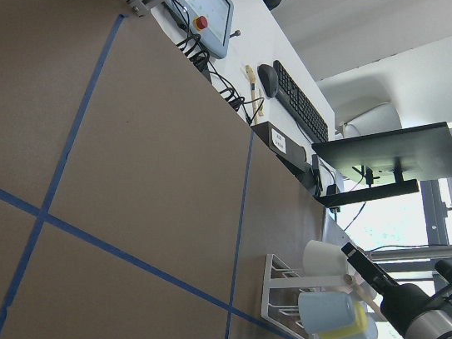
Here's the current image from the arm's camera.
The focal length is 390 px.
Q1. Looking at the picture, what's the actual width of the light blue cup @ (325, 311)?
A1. ~95 mm.

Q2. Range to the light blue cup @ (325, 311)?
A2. ~697 mm.

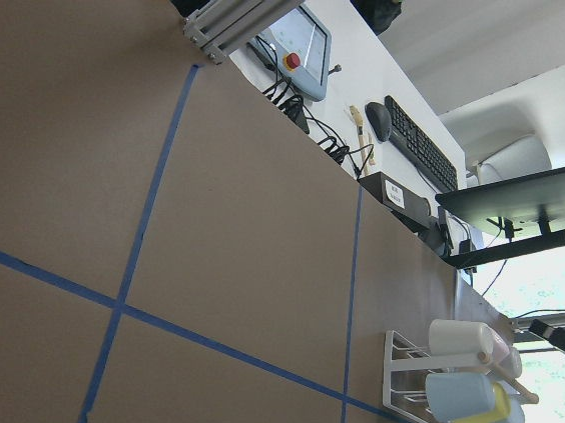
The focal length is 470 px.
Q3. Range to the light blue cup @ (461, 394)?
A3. ~709 mm.

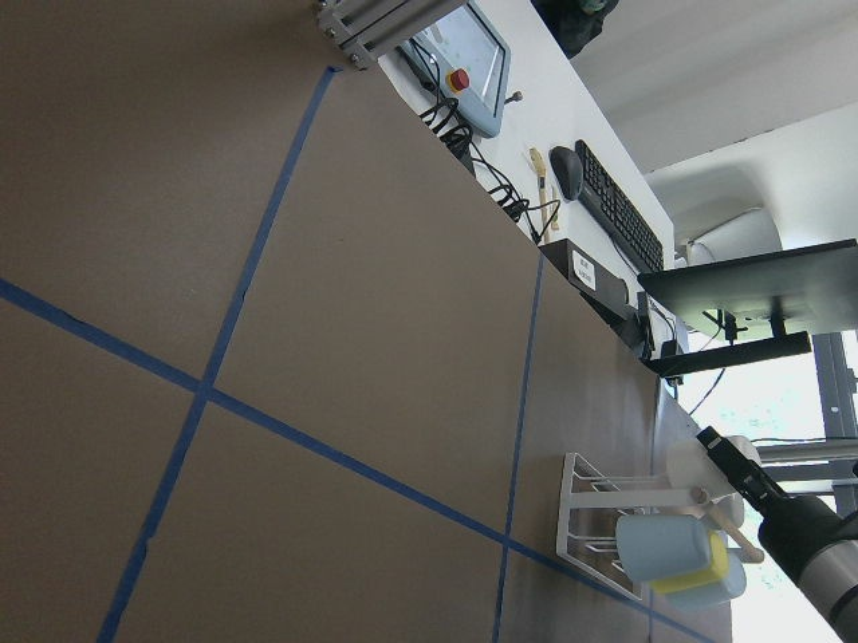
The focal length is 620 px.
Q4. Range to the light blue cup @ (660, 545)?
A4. ~693 mm.

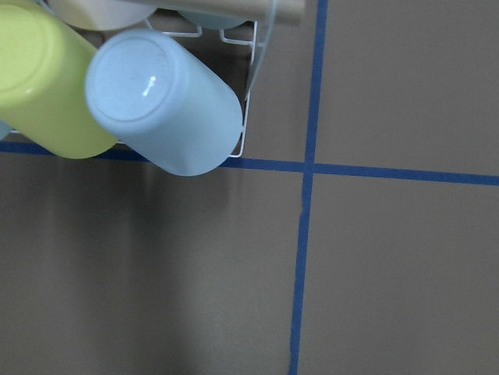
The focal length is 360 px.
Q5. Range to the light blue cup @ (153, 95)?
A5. ~175 mm.

